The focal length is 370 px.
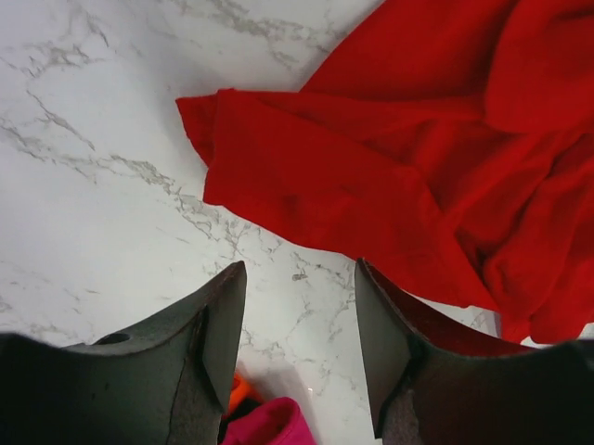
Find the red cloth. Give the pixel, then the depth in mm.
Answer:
(390, 158), 202 mm

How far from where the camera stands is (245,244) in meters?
0.234

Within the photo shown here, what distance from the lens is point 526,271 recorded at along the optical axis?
22.6cm

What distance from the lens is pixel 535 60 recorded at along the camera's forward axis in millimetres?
168

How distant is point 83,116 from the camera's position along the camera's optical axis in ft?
0.603

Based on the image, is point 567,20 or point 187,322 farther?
point 567,20

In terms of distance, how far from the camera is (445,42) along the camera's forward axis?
0.573ft

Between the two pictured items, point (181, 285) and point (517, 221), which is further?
point (181, 285)

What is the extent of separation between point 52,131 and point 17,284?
0.111 meters

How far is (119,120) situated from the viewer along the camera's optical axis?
7.36 inches

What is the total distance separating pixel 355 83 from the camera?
0.183 metres

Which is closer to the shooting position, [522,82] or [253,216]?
[522,82]

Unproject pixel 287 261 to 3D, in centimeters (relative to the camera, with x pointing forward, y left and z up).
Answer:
(24.5, 1.0, -2.6)

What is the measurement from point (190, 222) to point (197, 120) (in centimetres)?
7.0

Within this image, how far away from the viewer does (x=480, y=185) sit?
20.6cm

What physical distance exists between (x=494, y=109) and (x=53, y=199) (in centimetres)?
23.7

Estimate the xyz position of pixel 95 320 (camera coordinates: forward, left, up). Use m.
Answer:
(0.252, 0.145, -0.068)
